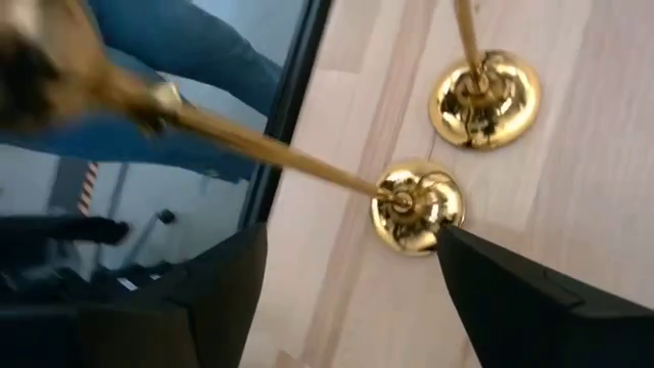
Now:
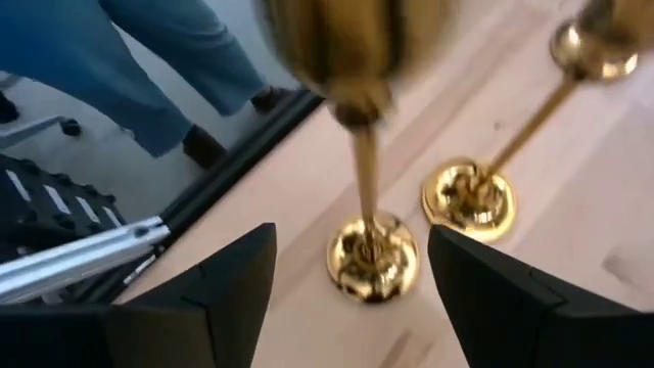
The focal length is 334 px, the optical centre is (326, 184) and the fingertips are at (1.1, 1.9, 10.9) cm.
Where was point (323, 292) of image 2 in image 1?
[385, 263]
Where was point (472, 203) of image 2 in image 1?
[485, 103]
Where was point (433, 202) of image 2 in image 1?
[445, 126]
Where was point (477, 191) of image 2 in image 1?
[481, 91]
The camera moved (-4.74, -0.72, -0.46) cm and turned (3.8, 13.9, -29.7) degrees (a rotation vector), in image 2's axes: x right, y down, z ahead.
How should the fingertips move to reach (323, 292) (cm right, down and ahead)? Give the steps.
Same point in image 1: (385, 263)
Lens distortion: small
Without the rotation = (385, 263) rotated by (-3.8, -13.9, 29.7) degrees = (254, 285)
Shift in x = 254 - 323 = -69 px
Pixels from centre = 254 - 326 = -72 px
Depth = (focal length × move right - pixels from centre × move ahead) / shift = (334 × (-4.74) - (-72) × (-0.46)) / (-69) = (-1583.16 - 33.12) / (-69) = -1616.28 / (-69) = 23.4 cm
Right of the camera = (x - centre x) × depth / focal length = (323 - 326) × 23.4 / 334 = -0.2 cm
Down from the camera = (y - centre y) × depth / focal length = (292 - 184) × 23.4 / 334 = 7.6 cm
Offset = (right, down, depth) - fingertips = (-0.2, 7.6, 23.4) - (1.1, 1.9, 10.9) = (-1.3, 5.7, 12.5) cm
Would the fingertips close on that exact spot? no
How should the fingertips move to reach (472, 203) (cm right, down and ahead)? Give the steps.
Same point in image 1: (485, 103)
Lens distortion: small
Without the rotation = (485, 103) rotated by (-3.8, -13.9, 29.7) degrees = (408, 193)
Shift in x = 408 - 472 = -64 px
Pixels from centre = 408 - 326 = 82 px
Depth = (focal length × move right - pixels from centre × move ahead) / shift = (334 × (-4.74) - 82 × (-0.46)) / (-64) = (-1583.16 - (-37.72)) / (-64) = -1545.44 / (-64) = 24.1 cm
Right of the camera ≈ 10.7 cm
Down from the camera ≈ 1.4 cm
Offset = (right, down, depth) - fingertips = (10.7, 1.4, 24.1) - (1.1, 1.9, 10.9) = (9.6, -0.5, 13.2) cm
Would the fingertips close on that exact spot? no
